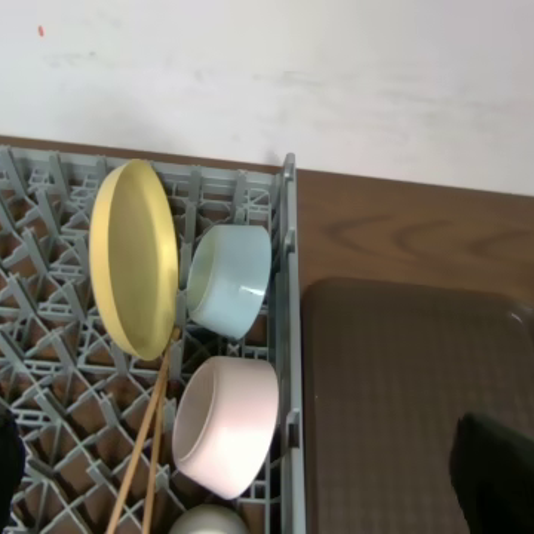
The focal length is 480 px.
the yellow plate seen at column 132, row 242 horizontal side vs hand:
left
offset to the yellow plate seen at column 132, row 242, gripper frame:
left 0.094 meters, down 0.107 meters and forward 0.350 meters
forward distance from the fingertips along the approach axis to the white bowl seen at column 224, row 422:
0.207 meters
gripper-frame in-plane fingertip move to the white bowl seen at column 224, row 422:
left 0.005 meters and down 0.195 meters
